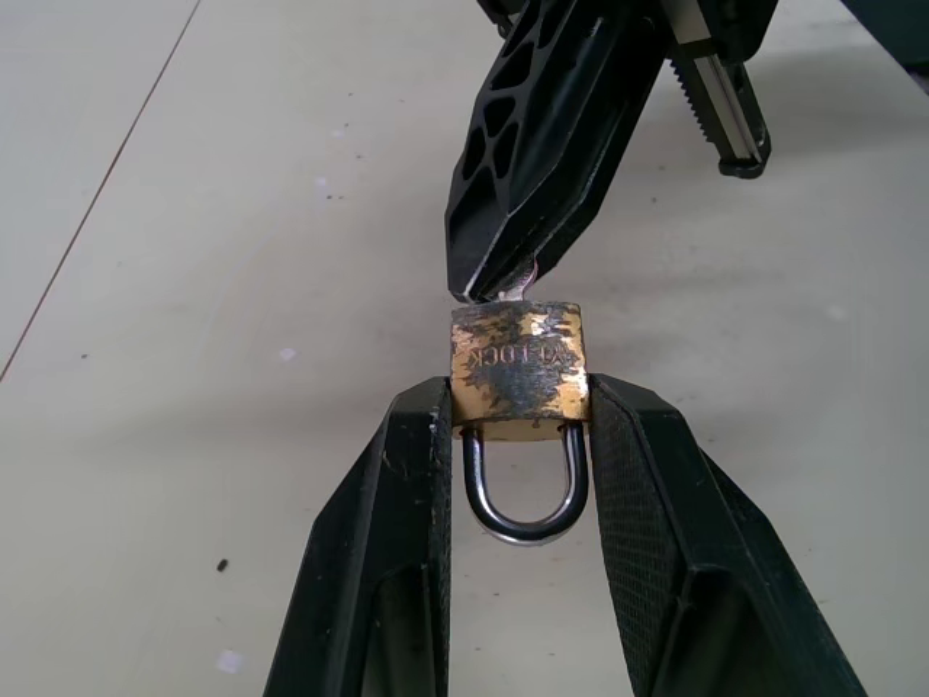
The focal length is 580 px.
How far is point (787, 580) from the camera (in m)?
0.060
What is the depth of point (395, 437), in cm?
7.6
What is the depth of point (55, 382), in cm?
19.3
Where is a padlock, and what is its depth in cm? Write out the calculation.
Location: (517, 349)
Edge pixels: (520, 301), (520, 543)
Apparent size = 543 − 301 = 242 px
True size ≈ 4.4 cm
Depth = focal length × true size / apparent size = 580 × 4.4 / 242 = 10.5 cm
